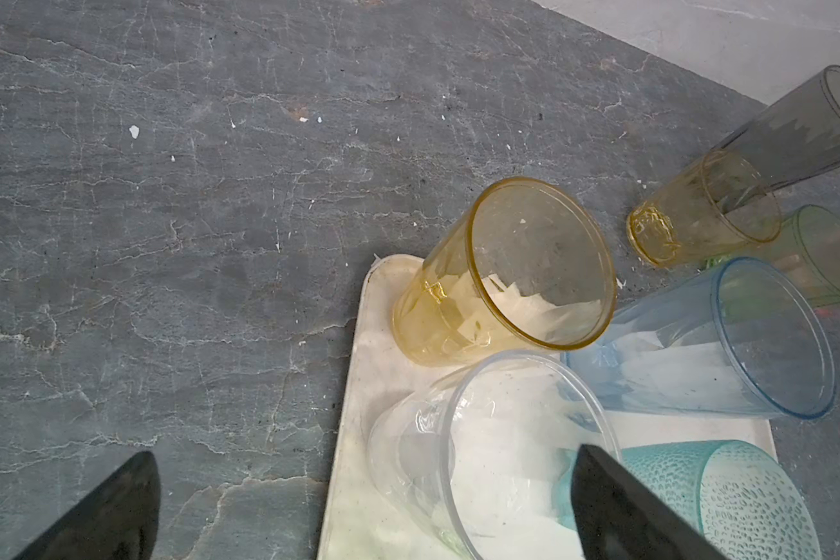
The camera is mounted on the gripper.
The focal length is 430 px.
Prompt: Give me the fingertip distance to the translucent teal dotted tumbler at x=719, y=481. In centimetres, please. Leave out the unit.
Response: 22.9

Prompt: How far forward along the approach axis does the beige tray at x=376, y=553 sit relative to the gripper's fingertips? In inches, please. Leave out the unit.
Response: 3.6

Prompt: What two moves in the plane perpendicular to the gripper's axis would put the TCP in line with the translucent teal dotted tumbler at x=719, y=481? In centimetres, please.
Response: right by 17.9, down by 11.7

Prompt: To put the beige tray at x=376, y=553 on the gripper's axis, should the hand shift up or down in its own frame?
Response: down

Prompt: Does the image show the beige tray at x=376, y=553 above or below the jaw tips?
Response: below

